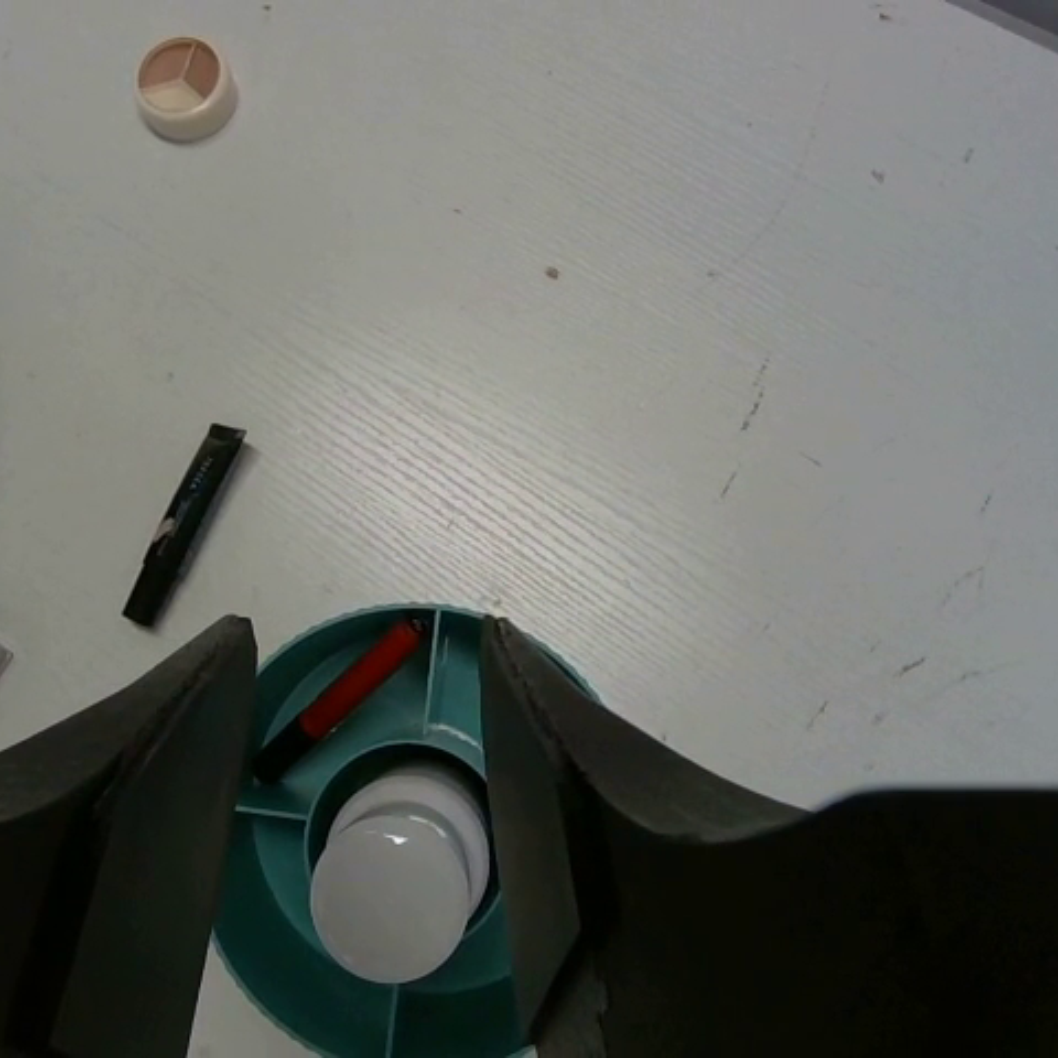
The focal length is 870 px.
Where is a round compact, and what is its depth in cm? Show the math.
Position in the image: (188, 93)
Edges: (137, 90), (236, 90)
Size in the image = 236 - 137 = 99 px
Real size ~ 4.9 cm
Distance = focal length * real size / size in the image = 870 * 4.9 / 99 = 43.1 cm
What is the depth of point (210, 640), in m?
0.132
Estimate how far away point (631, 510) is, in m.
0.384
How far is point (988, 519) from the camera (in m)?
0.371
